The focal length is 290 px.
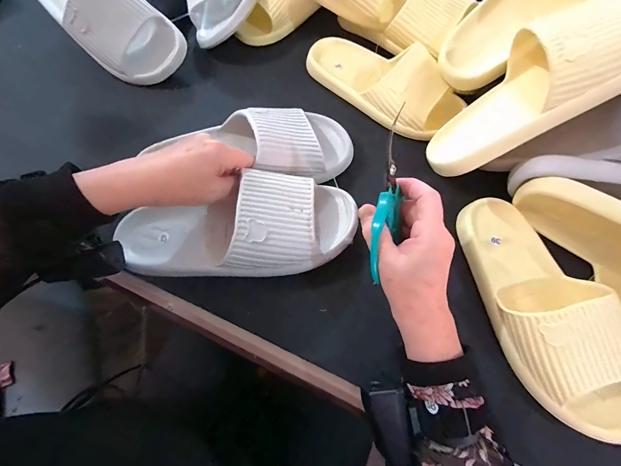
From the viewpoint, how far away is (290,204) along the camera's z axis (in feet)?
1.029

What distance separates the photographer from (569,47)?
0.871ft

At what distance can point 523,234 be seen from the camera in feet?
1.127

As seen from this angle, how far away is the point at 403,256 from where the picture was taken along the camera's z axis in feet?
0.808

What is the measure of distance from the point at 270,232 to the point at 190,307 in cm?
13.7

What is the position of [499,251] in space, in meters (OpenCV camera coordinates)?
(0.220, 0.022, 0.341)

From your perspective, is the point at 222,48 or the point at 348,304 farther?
the point at 222,48

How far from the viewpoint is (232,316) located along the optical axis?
12.97 inches

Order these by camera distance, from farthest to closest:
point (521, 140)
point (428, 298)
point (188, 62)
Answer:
point (188, 62) > point (521, 140) > point (428, 298)

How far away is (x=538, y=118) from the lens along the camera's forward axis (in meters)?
0.295

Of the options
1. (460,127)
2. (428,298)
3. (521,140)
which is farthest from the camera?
(460,127)

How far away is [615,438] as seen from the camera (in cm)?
26.3

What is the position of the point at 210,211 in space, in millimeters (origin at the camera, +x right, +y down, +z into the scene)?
(-117, -25, 340)

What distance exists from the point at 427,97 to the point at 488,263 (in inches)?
8.92

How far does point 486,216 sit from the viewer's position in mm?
349

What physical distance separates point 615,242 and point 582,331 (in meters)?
0.118

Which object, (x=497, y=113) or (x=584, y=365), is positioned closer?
(x=584, y=365)

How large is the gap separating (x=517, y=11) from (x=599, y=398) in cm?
42.6

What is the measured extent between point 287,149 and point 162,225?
6.79 inches

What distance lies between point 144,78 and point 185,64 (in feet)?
0.218

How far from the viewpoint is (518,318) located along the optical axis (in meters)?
0.285

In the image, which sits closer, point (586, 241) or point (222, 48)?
point (586, 241)

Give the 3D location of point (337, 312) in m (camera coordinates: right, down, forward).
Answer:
(0.030, 0.088, 0.324)
